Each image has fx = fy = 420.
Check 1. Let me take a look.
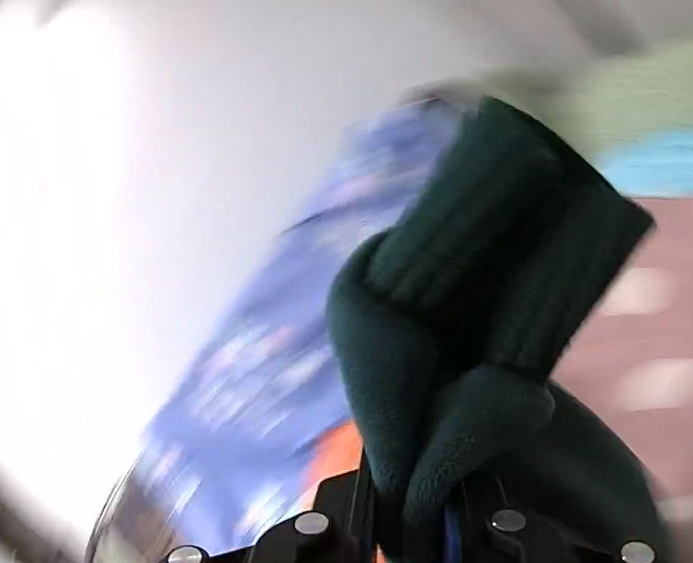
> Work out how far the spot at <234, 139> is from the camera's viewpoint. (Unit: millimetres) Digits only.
1225
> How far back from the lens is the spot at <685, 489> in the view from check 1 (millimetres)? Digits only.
192
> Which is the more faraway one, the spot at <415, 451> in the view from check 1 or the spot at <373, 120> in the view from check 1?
spot at <373, 120> in the view from check 1
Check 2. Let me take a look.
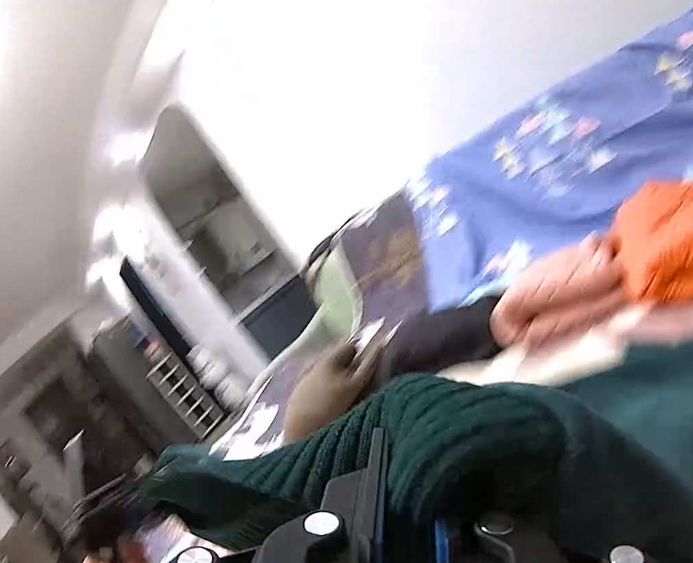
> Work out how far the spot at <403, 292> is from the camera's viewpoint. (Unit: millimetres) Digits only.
1580
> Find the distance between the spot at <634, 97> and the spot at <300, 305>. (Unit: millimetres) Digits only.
3168
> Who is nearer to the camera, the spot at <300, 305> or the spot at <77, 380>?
spot at <300, 305>
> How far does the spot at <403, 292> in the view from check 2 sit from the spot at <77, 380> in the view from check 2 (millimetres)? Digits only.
5123
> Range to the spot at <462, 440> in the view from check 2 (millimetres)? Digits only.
83
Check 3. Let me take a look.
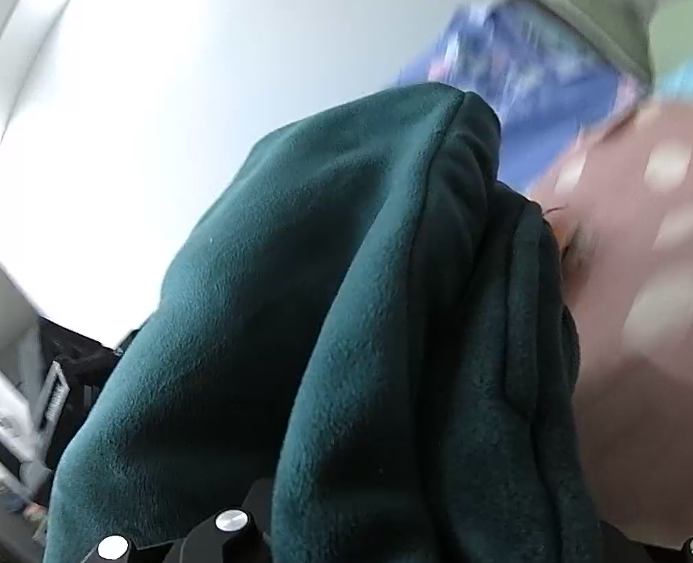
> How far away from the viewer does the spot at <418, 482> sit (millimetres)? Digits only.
78
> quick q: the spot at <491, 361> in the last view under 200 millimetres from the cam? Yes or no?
yes
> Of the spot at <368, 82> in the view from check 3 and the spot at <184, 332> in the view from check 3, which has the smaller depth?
spot at <184, 332> in the view from check 3
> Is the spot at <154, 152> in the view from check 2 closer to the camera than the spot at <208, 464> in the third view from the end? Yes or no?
no
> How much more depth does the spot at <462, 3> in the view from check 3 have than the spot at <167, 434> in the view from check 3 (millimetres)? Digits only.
1037
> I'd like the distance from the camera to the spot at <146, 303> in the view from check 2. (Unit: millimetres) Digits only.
3926
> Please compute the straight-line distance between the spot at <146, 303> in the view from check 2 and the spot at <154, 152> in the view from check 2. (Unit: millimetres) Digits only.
1575
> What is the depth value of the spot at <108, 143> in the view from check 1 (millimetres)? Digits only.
1237
